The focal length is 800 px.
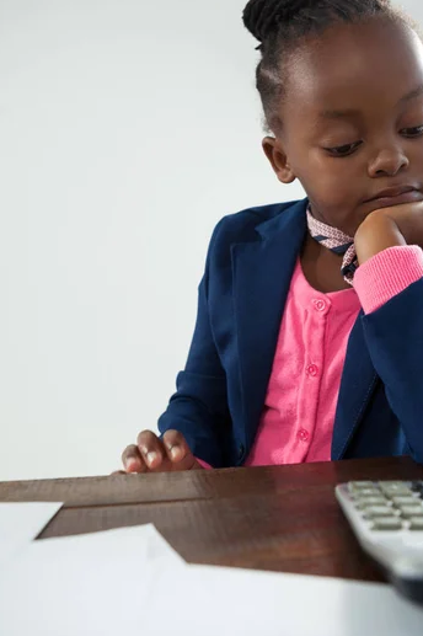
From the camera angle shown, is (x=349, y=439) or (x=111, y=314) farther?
(x=111, y=314)

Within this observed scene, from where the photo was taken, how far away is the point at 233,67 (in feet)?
6.23

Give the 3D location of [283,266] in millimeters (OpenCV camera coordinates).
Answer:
(83, -60, 915)

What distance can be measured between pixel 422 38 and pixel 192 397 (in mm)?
480

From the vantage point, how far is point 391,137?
2.46 ft

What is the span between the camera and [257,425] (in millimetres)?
867

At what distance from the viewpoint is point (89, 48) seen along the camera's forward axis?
1.89 metres

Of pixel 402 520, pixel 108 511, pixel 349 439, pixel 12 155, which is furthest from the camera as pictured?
pixel 12 155

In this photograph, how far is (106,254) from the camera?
191 centimetres

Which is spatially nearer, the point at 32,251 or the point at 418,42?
the point at 418,42

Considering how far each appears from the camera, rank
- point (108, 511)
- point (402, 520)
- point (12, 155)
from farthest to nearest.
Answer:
point (12, 155) → point (108, 511) → point (402, 520)

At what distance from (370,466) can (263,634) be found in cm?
29

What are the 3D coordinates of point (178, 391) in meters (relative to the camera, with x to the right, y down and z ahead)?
(-0.04, 0.09, 0.97)

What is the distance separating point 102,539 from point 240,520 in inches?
3.1

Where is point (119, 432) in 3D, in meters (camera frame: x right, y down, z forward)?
(-0.22, 0.28, 1.94)

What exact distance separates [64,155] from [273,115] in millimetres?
1077

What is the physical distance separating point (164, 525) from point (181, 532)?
0.07ft

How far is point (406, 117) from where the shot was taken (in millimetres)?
753

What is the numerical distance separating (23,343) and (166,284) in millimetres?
373

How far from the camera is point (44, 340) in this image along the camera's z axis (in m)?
1.92

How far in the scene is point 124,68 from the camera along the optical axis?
1.89 m

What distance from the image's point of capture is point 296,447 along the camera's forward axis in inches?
32.8

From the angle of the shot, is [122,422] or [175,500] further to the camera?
[122,422]
